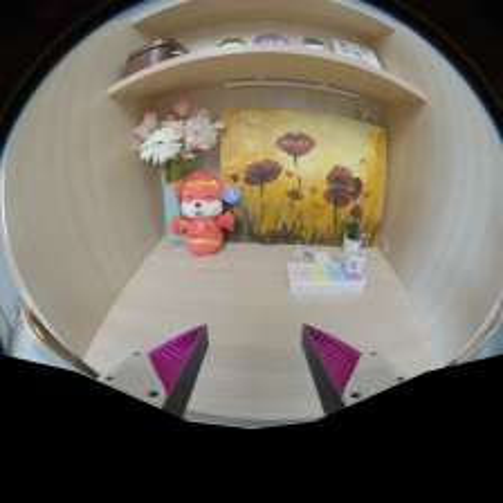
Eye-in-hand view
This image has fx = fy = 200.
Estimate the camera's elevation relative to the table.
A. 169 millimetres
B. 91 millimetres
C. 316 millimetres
C. 316 millimetres
